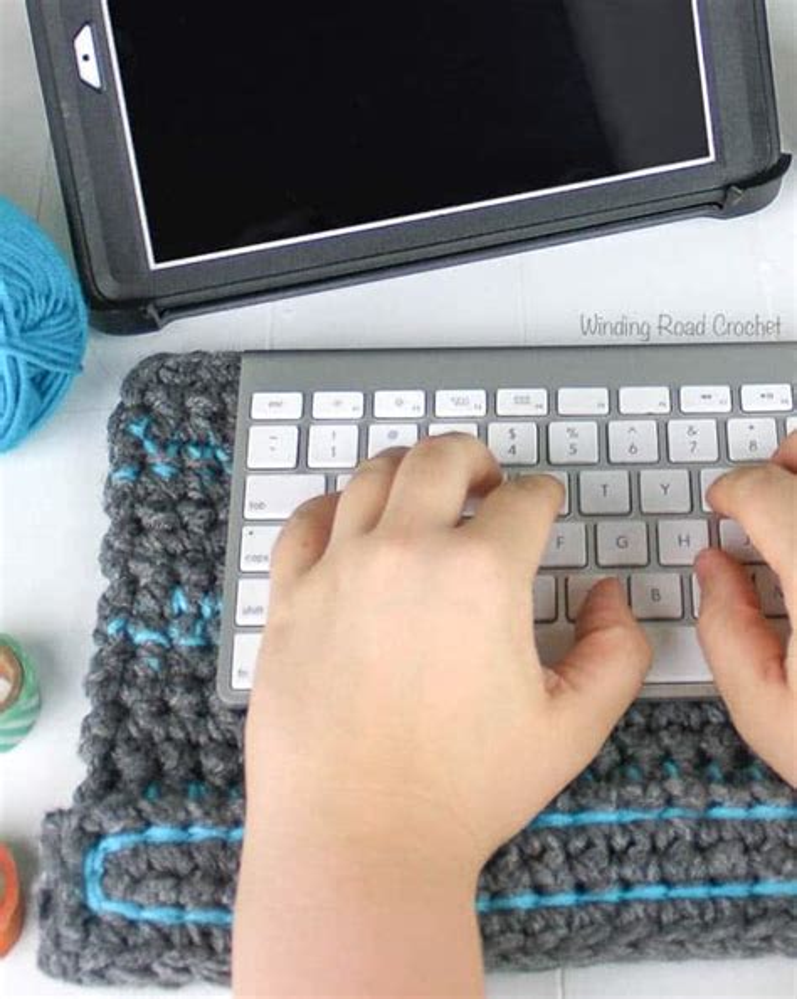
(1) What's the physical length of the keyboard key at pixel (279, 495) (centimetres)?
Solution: 2.7 centimetres
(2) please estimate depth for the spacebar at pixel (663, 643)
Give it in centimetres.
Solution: 60.1 centimetres
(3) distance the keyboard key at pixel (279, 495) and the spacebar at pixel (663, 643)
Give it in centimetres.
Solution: 13.2 centimetres
